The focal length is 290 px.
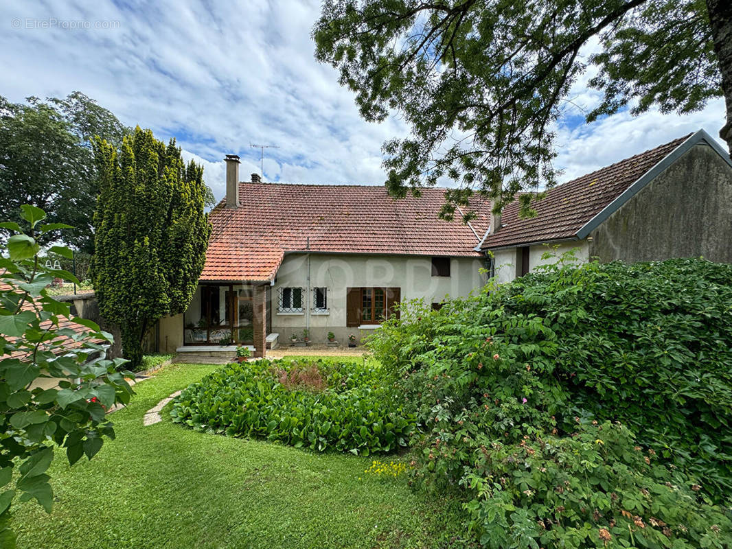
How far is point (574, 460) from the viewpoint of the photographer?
6.89 feet

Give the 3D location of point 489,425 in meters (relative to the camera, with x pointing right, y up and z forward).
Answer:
(1.15, -1.41, 2.74)

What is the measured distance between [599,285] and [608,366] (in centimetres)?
121

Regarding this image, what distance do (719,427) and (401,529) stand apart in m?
3.06

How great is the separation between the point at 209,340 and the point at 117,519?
8541 mm

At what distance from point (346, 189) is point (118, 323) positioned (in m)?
11.6

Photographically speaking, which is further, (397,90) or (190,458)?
(397,90)

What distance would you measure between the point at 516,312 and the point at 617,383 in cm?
117

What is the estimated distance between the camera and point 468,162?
6.21 m

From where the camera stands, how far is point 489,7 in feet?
17.4

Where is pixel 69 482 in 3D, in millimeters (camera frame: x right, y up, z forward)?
(-3926, -2755, 3881)

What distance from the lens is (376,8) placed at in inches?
193

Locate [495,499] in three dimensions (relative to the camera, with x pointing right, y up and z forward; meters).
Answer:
(0.88, -1.53, 2.00)

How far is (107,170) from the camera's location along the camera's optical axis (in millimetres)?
8445

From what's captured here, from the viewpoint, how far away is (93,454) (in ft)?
4.19

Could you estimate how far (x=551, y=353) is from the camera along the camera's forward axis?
2969mm

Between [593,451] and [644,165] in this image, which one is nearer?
[593,451]

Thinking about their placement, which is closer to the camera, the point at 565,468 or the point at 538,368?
the point at 565,468

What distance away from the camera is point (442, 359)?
3.38 meters

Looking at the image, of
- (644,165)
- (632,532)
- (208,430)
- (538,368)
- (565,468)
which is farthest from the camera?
(644,165)

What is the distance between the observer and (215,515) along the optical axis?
3.33 m

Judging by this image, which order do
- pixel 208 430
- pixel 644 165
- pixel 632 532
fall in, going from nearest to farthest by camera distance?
pixel 632 532
pixel 208 430
pixel 644 165

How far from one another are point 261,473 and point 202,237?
8457 millimetres
